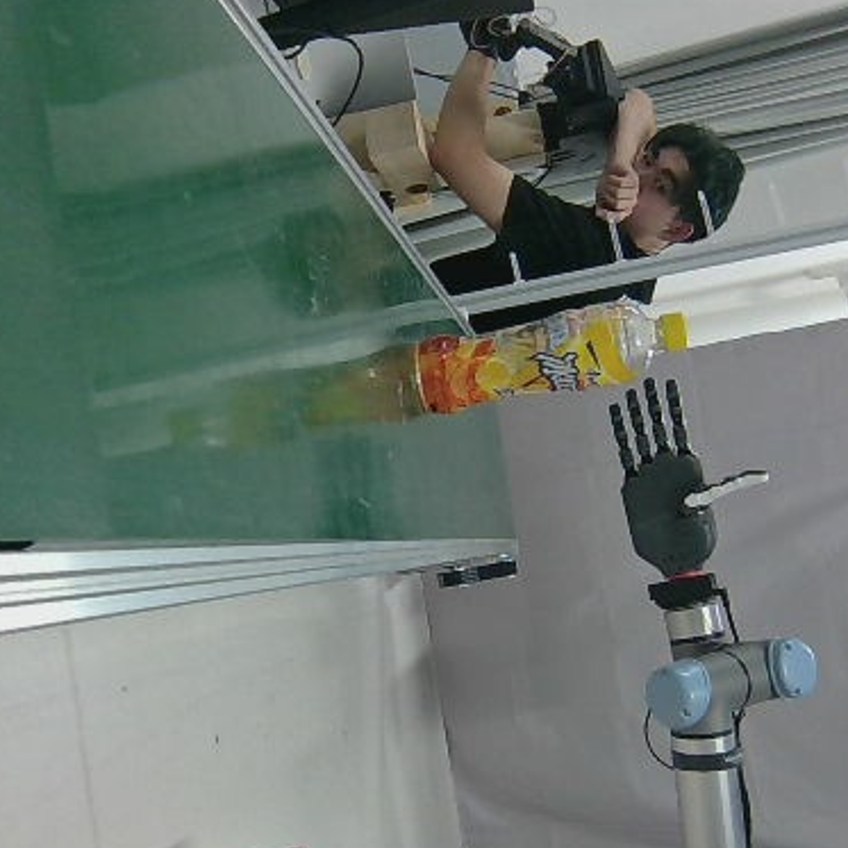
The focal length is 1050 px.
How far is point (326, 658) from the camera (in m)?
1.17
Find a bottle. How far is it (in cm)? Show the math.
Location: (571, 364)
Opposite edges: (544, 319), (558, 390)
Size in the image = sqrt((558 - 544)^2 + (390 - 319)^2) = 72 px
Actual size ≈ 6.1 cm
Distance = focal length * actual size / size in the image = 1050 * 6.1 / 72 = 89.0 cm
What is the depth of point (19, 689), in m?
0.59
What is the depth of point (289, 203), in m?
0.54
